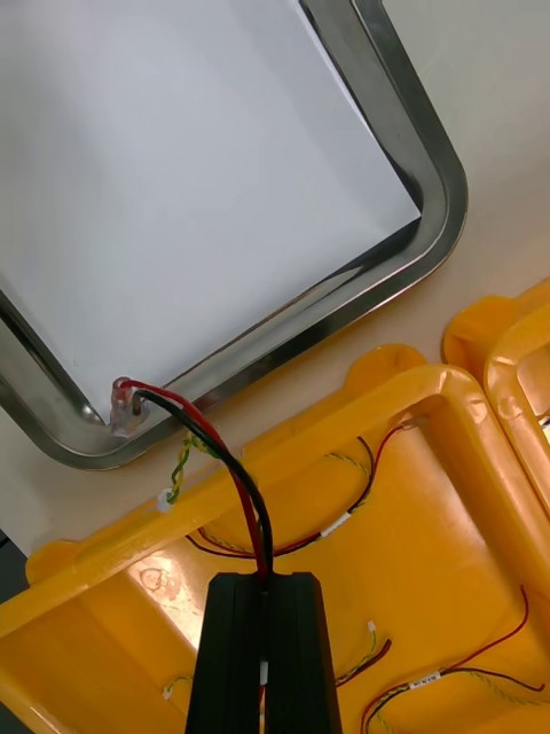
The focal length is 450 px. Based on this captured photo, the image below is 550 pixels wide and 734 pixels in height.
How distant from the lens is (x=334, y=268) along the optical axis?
0.25m

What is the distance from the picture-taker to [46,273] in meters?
0.25

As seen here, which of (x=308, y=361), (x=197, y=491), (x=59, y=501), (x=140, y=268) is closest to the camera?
(x=197, y=491)

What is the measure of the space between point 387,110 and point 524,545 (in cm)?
22.8

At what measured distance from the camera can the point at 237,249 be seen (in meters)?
0.24

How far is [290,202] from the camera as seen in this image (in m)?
0.24

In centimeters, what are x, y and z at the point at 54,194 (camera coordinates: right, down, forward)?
(-11.0, -9.0, 23.4)

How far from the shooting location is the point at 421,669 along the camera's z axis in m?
0.33

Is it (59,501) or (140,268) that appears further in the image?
(59,501)

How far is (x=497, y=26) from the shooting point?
0.716 ft

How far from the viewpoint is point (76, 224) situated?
239 millimetres

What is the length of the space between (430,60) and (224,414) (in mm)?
218

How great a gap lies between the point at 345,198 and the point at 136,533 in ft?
0.66

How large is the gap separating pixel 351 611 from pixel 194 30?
14.22 inches

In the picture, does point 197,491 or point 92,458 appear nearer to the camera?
point 197,491

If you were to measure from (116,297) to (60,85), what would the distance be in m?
0.11

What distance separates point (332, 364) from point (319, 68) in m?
0.15

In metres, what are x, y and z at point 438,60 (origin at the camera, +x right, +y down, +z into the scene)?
(0.086, -0.152, 0.222)

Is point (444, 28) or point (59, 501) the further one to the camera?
point (59, 501)

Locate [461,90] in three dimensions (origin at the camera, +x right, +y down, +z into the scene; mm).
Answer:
(99, -140, 226)

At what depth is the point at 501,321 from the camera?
0.23 meters

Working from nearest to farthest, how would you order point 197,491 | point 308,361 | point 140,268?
point 197,491, point 140,268, point 308,361

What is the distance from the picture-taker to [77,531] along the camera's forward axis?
30.0cm
